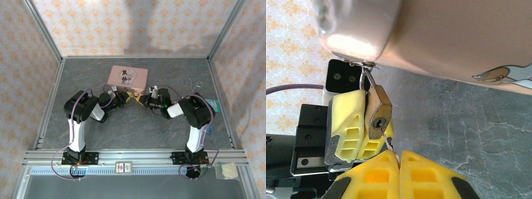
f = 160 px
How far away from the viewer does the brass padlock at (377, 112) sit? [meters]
0.104

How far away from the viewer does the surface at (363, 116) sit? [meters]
0.119

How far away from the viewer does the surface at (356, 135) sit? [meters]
0.124

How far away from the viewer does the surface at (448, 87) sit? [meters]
0.154

